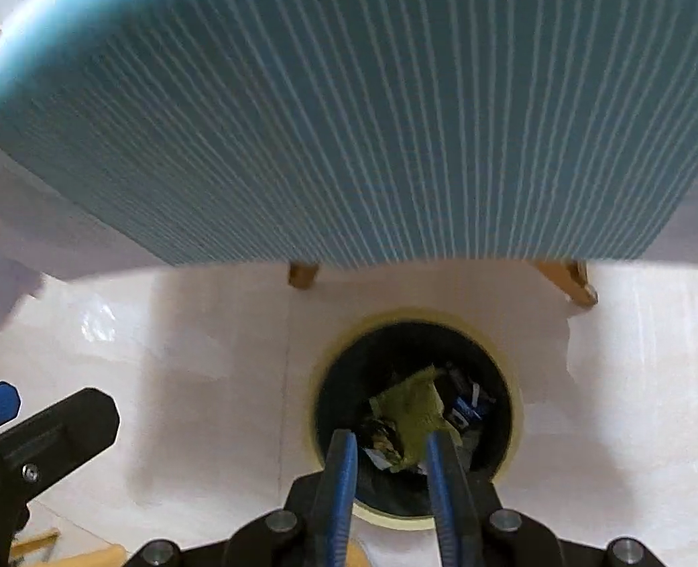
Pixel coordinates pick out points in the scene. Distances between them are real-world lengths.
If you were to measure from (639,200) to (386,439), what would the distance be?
1.591ft

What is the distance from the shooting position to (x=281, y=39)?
7.6cm

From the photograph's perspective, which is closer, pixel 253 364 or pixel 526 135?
pixel 526 135

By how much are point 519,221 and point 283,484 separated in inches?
27.19

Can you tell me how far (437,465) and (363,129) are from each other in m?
0.09

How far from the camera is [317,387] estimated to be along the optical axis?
0.44 meters

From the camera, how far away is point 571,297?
574 millimetres

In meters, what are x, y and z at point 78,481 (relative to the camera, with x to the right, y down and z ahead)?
(-0.741, 0.488, 0.820)

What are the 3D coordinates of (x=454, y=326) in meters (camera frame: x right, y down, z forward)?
(0.113, 0.045, 0.426)

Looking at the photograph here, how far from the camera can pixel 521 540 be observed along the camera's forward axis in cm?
6.4

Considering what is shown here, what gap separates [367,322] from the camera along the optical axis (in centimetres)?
44.9

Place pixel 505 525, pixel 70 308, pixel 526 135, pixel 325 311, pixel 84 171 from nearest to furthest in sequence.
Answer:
1. pixel 505 525
2. pixel 526 135
3. pixel 84 171
4. pixel 325 311
5. pixel 70 308

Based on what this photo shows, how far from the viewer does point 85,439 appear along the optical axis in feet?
0.30

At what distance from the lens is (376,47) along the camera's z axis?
0.249ft

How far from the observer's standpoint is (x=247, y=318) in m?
0.80

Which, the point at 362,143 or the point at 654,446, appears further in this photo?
the point at 654,446

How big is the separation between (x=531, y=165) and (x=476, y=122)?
22mm

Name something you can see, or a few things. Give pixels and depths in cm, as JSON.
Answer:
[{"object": "bin", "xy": [513, 410], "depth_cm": 37.7}]
